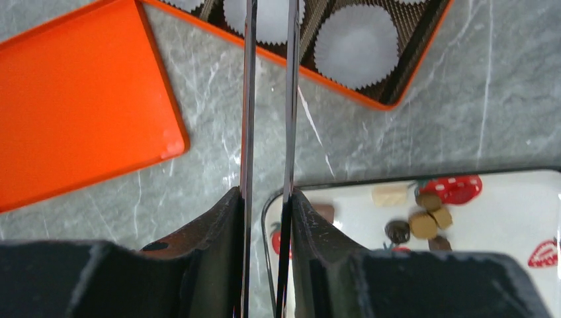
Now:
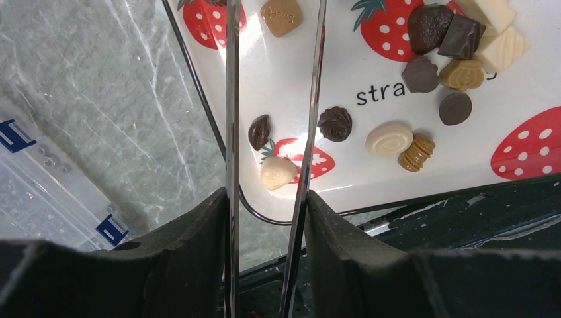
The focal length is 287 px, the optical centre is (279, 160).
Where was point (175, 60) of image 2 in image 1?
[256, 256]
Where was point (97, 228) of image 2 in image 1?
out of view
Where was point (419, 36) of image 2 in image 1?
hidden
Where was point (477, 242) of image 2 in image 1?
out of view
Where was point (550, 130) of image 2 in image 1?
out of view
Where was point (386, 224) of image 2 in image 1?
out of view
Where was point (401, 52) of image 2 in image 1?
hidden
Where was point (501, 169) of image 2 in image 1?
out of view
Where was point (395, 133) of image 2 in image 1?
out of view
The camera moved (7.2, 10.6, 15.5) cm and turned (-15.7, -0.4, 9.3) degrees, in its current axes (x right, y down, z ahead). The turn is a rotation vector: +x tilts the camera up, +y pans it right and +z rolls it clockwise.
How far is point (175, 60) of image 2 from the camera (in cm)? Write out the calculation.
Match in image 1: (256, 256)
Lens distortion: small
With the camera's turn undone = (256, 256) rotated by (15.7, 0.4, -9.3) degrees = (268, 176)
Disparity in y = 176 - 60 = 116 px
Pixels from centre = 176 - 160 = 16 px
Depth = (focal length * move down - pixels from centre * move ahead) / disparity = (287 * 10.6 - 16 * 15.5) / 116 = (3042.2 - 248) / 116 = 2794.2 / 116 = 24.1 cm
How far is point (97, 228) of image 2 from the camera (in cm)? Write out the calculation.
Match in image 1: out of view, so can't triangulate
Estimated depth: about 26.9 cm
